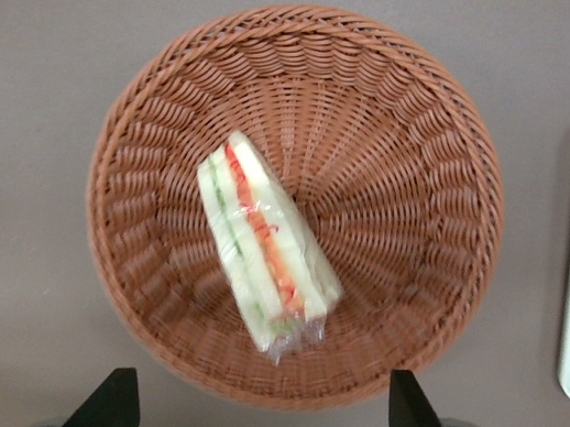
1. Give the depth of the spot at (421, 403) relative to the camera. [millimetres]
117
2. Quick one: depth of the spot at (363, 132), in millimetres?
322
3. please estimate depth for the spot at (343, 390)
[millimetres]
332
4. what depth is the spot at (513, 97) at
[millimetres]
325
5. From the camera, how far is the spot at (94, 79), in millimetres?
340
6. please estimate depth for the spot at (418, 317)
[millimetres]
330
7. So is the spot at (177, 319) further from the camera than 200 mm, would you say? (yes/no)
yes
